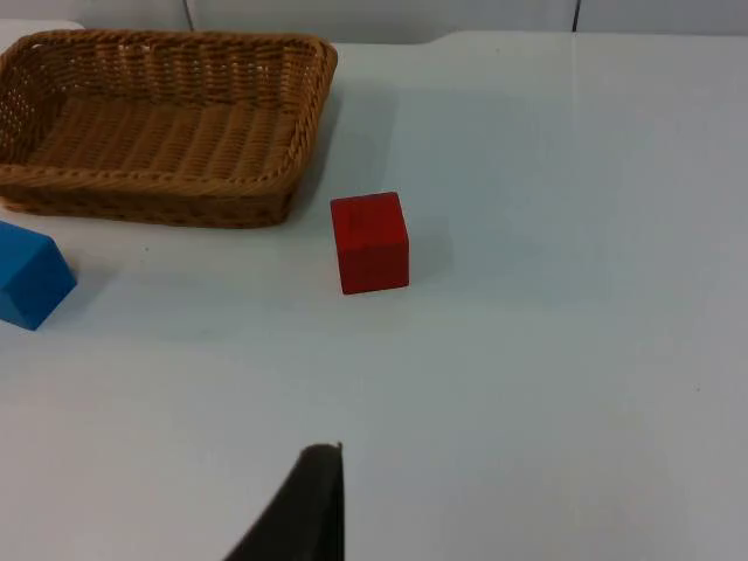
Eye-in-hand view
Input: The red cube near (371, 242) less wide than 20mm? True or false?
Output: false
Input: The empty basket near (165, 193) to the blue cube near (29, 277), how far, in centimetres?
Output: 10.5cm
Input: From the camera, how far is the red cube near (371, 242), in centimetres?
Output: 47.3cm
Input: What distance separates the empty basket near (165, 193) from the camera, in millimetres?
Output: 501mm
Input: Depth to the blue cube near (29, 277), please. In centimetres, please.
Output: 48.2cm
